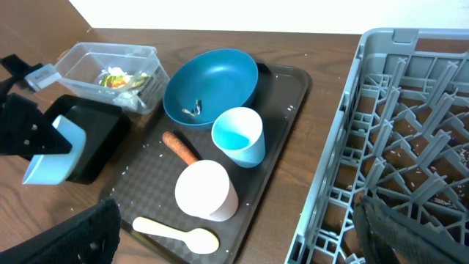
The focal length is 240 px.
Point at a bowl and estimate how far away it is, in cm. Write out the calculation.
Position in the image: (210, 88)
Edges: (167, 113), (254, 62)
Apparent span = √((254 − 167)² + (113 − 62)²) = 101 px
Actual span ≈ 20.1 cm
Distance from the camera = focal length × actual span / apparent span = 240 × 20.1 / 101 = 47.8 cm
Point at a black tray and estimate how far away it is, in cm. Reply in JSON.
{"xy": [141, 189], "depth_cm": 44.5}
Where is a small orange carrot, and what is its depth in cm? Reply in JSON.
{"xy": [174, 144], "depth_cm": 44.9}
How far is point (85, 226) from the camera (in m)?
0.074
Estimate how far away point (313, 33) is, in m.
0.534
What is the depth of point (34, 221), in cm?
48.7
